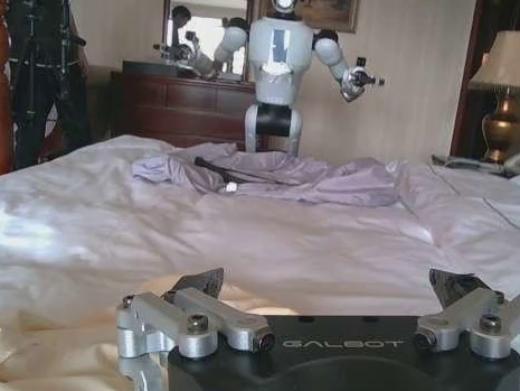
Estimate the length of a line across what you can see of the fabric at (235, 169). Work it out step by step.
True size ~ 69.5 cm
Edge pixels: (137, 161), (393, 184)
Size in the image = sqrt((393 - 137)**2 + (184 - 161)**2) = 257 px
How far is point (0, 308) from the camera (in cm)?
51.2
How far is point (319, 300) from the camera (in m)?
0.628
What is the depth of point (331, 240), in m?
0.864
